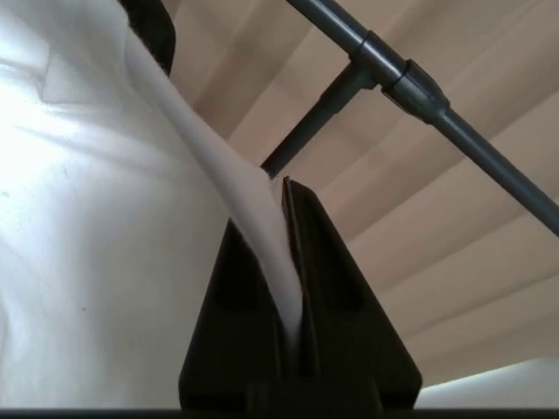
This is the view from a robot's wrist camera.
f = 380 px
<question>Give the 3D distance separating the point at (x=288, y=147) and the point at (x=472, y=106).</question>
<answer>37.8 cm or so.</answer>
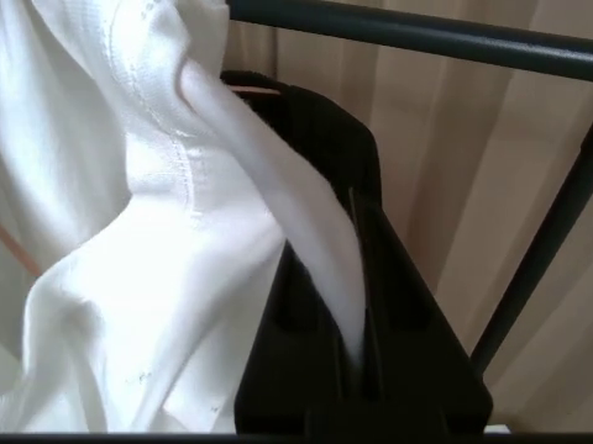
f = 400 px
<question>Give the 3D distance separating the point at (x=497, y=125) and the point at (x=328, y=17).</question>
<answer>43.9 cm or so.</answer>
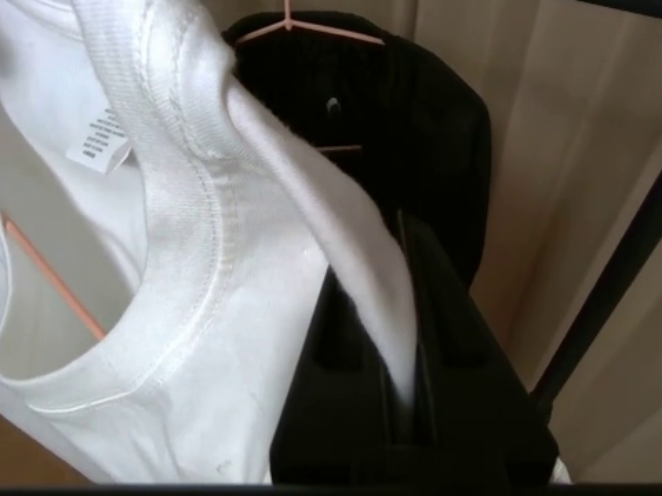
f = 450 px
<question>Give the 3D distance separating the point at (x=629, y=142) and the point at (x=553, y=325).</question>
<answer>40.1 cm or so.</answer>
